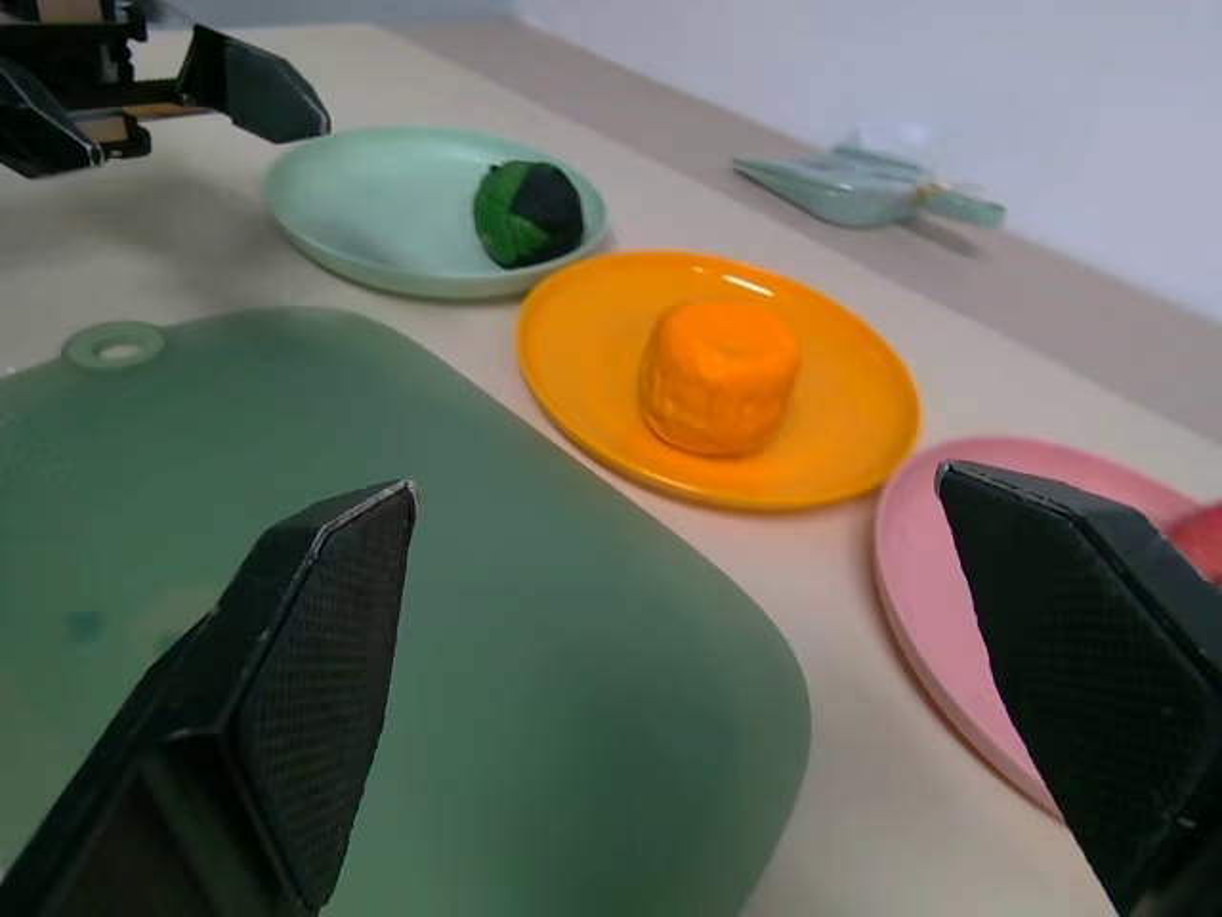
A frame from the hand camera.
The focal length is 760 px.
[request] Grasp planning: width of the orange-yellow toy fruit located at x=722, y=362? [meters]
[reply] ~0.064m
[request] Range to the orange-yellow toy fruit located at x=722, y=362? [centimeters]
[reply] ~30.9cm
